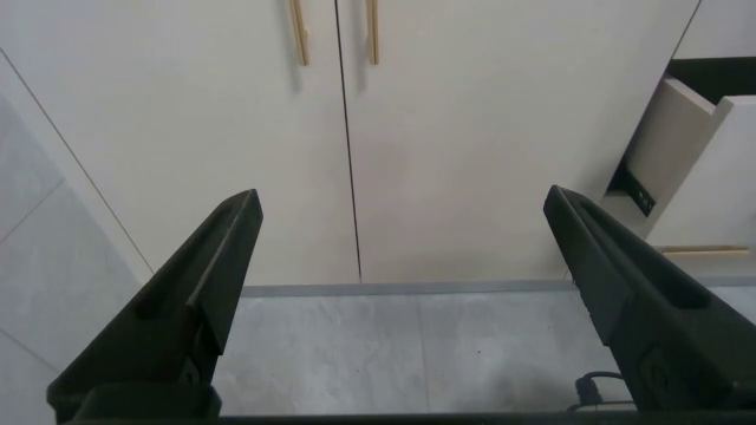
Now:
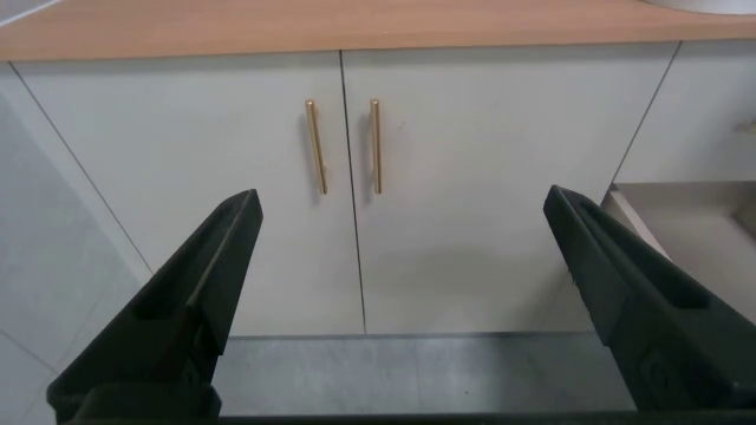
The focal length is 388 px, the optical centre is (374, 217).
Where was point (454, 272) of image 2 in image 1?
[466, 195]
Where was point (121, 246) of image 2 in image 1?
[62, 157]
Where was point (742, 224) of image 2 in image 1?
out of view
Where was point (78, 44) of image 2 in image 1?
out of view
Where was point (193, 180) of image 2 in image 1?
[140, 52]
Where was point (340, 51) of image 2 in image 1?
out of view
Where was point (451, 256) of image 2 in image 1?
[464, 172]
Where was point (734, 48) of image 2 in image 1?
out of view
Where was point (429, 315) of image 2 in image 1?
[436, 258]
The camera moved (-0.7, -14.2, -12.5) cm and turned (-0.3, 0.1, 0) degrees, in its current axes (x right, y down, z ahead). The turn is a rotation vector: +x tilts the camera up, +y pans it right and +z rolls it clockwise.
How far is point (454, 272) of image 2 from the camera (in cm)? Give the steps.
In image 1: (466, 195)
Lens distortion: small
Without the rotation = (466, 195) rotated by (0.3, -0.1, 0) degrees = (465, 193)
Parallax in y = 193 − 272 = -79 px
Pixels from centre = 193 − 217 = -24 px
Depth = (focal length × move down − pixels from centre × move ahead) / parallax = (388 × (-14.2) − (-24) × (-12.5)) / (-79) = (-5509.6 − 300) / (-79) = -5809.6 / (-79) = 73.5 cm
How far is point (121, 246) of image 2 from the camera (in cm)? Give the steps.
In image 1: (62, 157)
Lens distortion: small
Without the rotation = (62, 157) rotated by (0.3, -0.1, 0) degrees = (61, 155)
Parallax in y = 155 − 246 = -91 px
Pixels from centre = 155 − 217 = -62 px
Depth = (focal length × move down − pixels from centre × move ahead) / parallax = (388 × (-14.2) − (-62) × (-12.5)) / (-91) = (-5509.6 − 775) / (-91) = -6284.6 / (-91) = 69.1 cm
